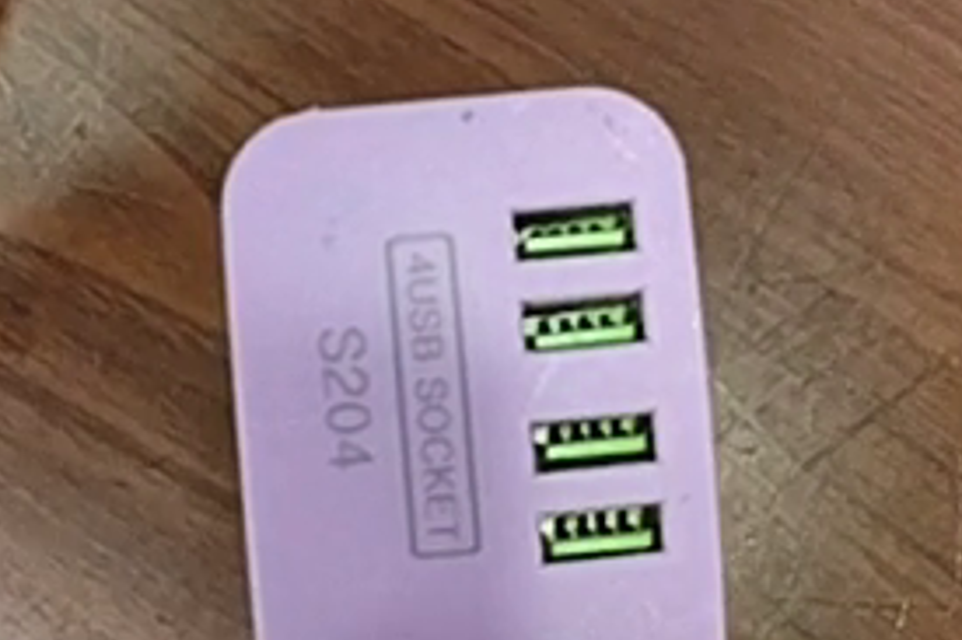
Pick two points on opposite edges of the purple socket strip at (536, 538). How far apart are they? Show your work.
Actual size ≈ 4.7 cm
Endpoints: (251, 560), (715, 525)
Apparent size = √((715 − 251)² + (560 − 525)²) = 465 px
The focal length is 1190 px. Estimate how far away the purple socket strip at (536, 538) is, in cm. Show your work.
Distance from the camera = focal length × actual size / apparent size = 1190 × 4.7 / 465 = 12.0 cm
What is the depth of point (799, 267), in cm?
17.8
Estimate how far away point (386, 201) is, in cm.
12.1
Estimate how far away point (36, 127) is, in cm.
19.5
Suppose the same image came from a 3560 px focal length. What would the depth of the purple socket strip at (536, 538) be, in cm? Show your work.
Distance from the camera = focal length × actual size / apparent size = 3560 × 4.7 / 465 = 36.0 cm
